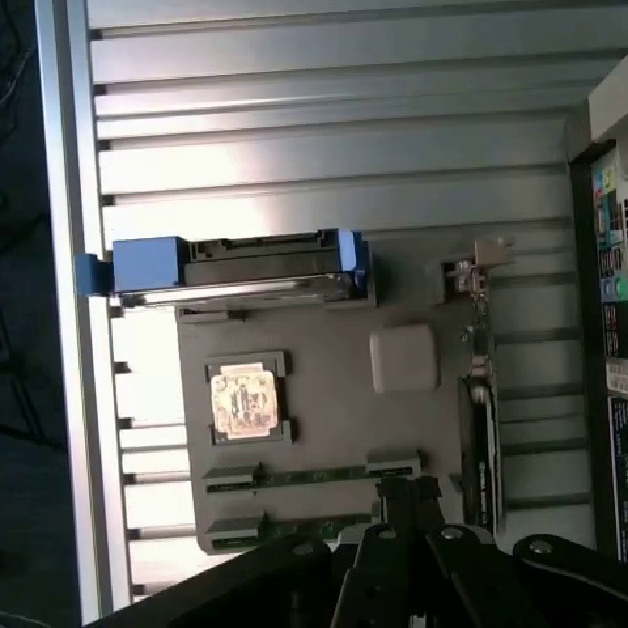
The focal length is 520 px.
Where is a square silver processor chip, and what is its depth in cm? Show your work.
Position in the image: (245, 398)
Edge pixels: (241, 365), (247, 437)
Apparent span = √((247 - 241)² + (437 - 365)²) = 72 px
Physical span ≈ 4.9 cm
Depth = focal length · physical span / apparent span = 520 · 4.9 / 72 = 35.4 cm
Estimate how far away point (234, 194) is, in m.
0.368
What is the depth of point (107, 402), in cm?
36.7
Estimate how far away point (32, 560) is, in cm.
121.4
